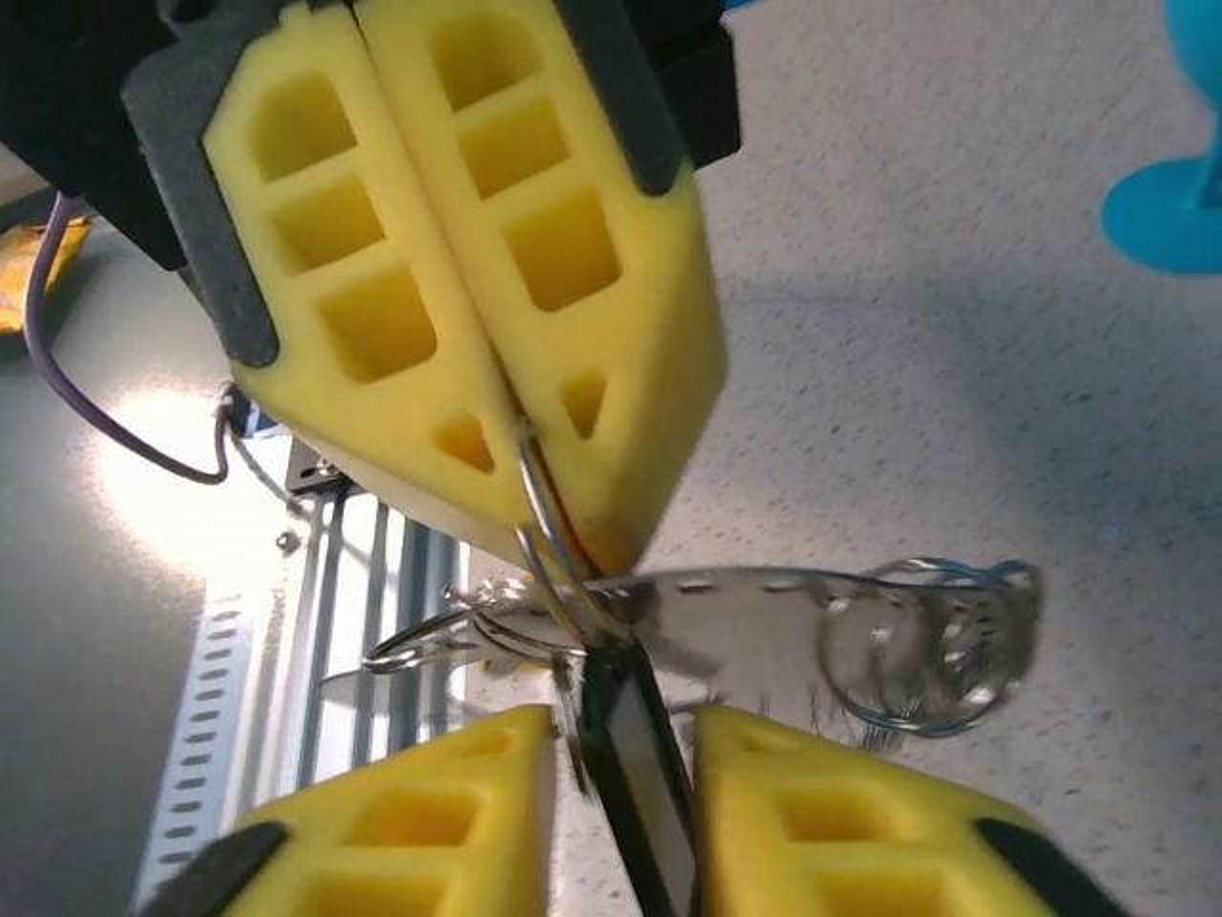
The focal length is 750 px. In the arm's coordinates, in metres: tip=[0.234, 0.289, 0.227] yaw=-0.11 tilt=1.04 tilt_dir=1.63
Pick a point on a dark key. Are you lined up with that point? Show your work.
Dark key: pixel (631, 812)
Spot straight below the gripper: (625, 743)
Gap right in the image ~ 0.003 m
Gap up in the image ~ -0.009 m
Image right, in the arm's axes = (cos(yaw), sin(yaw)) = (cos(-0.11), sin(-0.11)) = (0.994, -0.110)
Image up, in the arm's axes = (-sin(yaw), cos(yaw)) = (0.110, 0.994)
Move = gap right * image right + gap up * image up = 0.003 * (0.994, -0.110) + (-0.009) * (0.110, 0.994) = (0.002, -0.009) m
New position = tip + move = (0.234, 0.289) + (0.002, -0.009) = (0.236, 0.280) m
Length of the move = sqrt(0.002**2 + (-0.009)**2) = 0.009 m
Lined up (within 0.02 m)? 0.009 < 0.02, so yes
